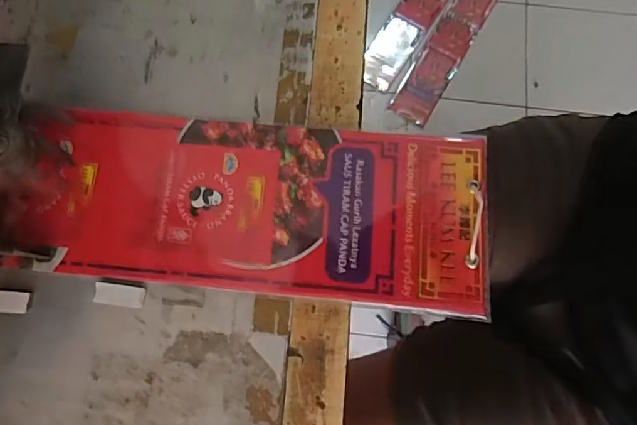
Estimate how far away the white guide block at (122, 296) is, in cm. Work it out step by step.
Edge pixels: (94, 292), (144, 298)
Physical size: about 3.0 cm
Size in the image = sqrt((144 - 94)^2 + (298 - 292)^2) = 50 px
Focal length: about 490 px
Depth = focal length * physical size / size in the image = 490 * 3.0 / 50 = 29.4 cm
